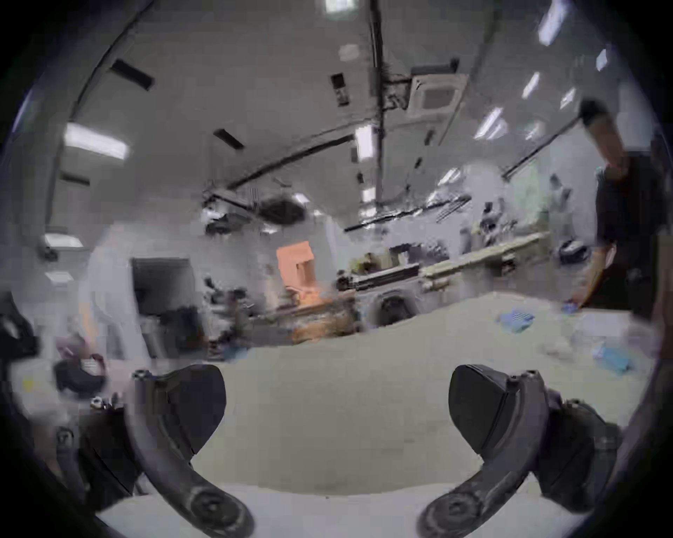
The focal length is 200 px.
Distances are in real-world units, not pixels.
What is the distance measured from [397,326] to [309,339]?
1026 millimetres

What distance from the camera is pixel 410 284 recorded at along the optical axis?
5.133 ft

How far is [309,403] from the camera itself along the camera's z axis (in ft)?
1.713

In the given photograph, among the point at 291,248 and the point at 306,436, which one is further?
the point at 291,248

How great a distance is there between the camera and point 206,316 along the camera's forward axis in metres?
3.444

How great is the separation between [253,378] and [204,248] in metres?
5.593

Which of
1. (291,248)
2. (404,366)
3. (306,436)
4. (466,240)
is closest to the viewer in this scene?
(306,436)

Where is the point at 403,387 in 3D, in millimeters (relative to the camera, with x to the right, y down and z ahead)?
(192, 341, 487)

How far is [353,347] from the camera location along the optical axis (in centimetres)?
94.5

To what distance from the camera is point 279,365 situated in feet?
2.955

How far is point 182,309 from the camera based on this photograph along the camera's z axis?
4.113 metres

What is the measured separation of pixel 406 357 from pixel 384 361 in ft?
0.274

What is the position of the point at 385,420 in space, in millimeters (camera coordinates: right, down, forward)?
(116, 356, 374)

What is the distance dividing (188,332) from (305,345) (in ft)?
14.599

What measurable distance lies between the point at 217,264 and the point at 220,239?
926mm

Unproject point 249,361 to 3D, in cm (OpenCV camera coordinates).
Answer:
(-51.2, 54.7, 102.7)

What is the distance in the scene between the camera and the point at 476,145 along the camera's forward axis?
490.0 cm

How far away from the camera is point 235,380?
77.1 cm

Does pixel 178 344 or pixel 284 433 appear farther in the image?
pixel 178 344

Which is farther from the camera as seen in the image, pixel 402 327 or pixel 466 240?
pixel 466 240

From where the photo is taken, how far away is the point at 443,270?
151.5 cm

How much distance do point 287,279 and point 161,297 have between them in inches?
171.68

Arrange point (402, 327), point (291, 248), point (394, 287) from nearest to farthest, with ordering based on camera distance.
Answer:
point (402, 327), point (394, 287), point (291, 248)
